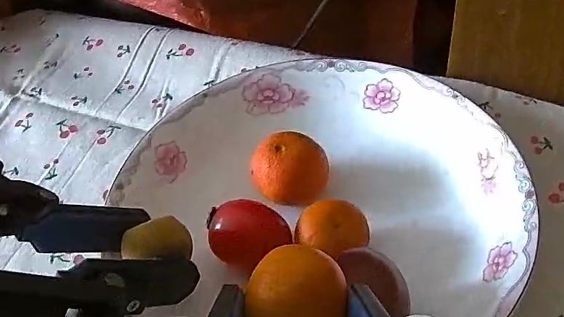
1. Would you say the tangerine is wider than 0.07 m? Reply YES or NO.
NO
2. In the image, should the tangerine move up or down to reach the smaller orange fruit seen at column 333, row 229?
down
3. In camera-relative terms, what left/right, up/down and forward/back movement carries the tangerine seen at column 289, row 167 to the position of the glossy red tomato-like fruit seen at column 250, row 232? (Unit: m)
0.016 m to the left, then 0.026 m down, then 0.019 m back
